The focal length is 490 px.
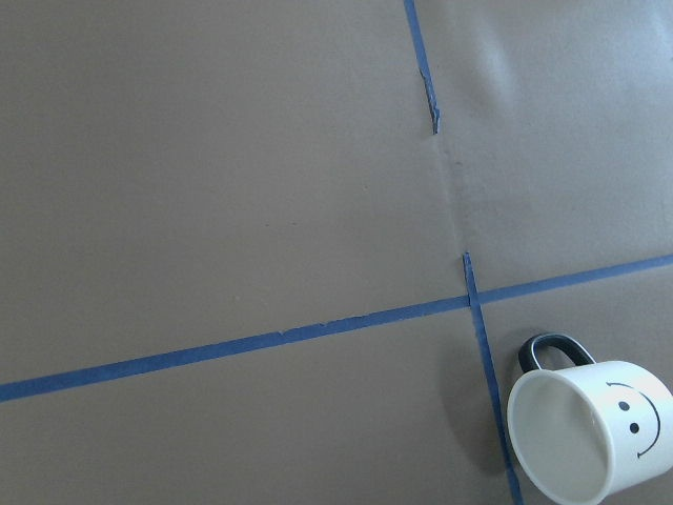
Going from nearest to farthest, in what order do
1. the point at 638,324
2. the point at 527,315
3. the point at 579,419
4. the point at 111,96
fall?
the point at 111,96, the point at 579,419, the point at 527,315, the point at 638,324

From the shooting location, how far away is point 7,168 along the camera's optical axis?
12.11 inches

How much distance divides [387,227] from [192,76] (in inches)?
7.38

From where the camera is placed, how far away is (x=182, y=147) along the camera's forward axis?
0.349 metres

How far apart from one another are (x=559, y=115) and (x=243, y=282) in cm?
35.9

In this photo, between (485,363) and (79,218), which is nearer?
(79,218)

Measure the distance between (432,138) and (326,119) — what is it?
0.323 feet

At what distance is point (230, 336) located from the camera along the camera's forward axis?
0.336 metres

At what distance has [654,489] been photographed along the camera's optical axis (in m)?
0.442

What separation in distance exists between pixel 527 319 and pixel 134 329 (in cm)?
31.7

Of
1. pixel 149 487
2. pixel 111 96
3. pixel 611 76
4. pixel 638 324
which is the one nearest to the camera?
pixel 149 487

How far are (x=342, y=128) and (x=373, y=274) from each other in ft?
0.397

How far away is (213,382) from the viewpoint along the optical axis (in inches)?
12.86

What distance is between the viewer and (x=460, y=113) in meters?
0.444

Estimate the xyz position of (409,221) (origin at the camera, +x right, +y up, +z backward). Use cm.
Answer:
(6.0, 2.7, -40.3)

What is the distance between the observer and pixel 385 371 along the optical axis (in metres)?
0.371

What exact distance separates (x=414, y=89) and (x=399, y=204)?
0.357 feet

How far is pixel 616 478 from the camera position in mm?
320

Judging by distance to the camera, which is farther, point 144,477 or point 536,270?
point 536,270

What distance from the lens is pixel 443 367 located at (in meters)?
0.389

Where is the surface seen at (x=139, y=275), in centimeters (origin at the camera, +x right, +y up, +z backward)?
(-13.0, -1.4, -32.3)

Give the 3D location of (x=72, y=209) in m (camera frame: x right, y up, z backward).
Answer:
(-0.171, 0.029, -0.316)
